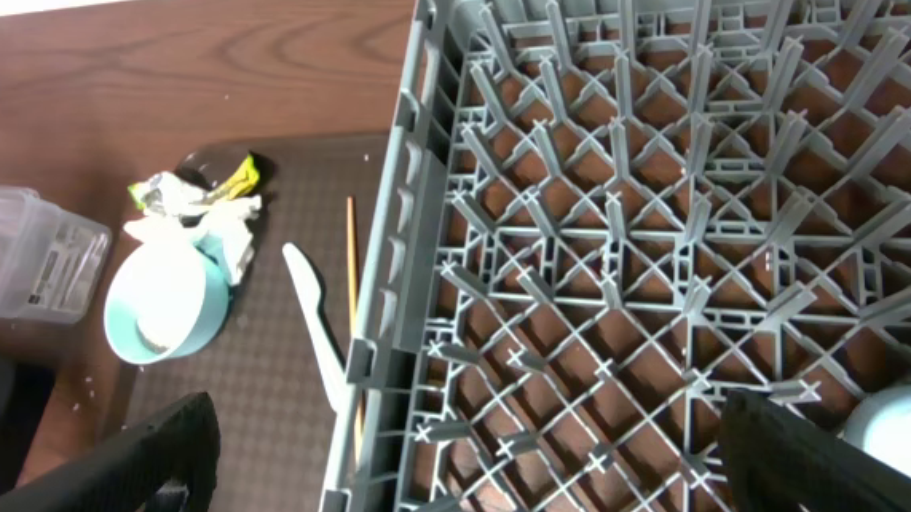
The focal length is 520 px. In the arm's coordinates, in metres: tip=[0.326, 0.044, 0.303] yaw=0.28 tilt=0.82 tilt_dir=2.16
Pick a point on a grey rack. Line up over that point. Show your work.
Grey rack: at (705, 158)
Spot straight below the gripper: (606, 429)
Offset right in the picture ≈ 0.085 m
Offset up in the picture ≈ 0.180 m
Picture right, in the arm's axes = (cos(yaw), sin(yaw)) = (cos(0.28), sin(0.28)) = (0.961, 0.276)
Picture up, in the arm's axes = (-sin(yaw), cos(yaw)) = (-0.276, 0.961)
Move = offset right × picture right + offset up × picture up = 0.085 × (0.961, 0.276) + 0.180 × (-0.276, 0.961) = (0.032, 0.196) m
Target = tip + move = (0.326, 0.044) + (0.032, 0.196) = (0.358, 0.240) m
Length of the move = √(0.032² + 0.196²) = 0.199 m
Lined up before moving (within 0.02 m)? 0.199 ≥ 0.02, so no
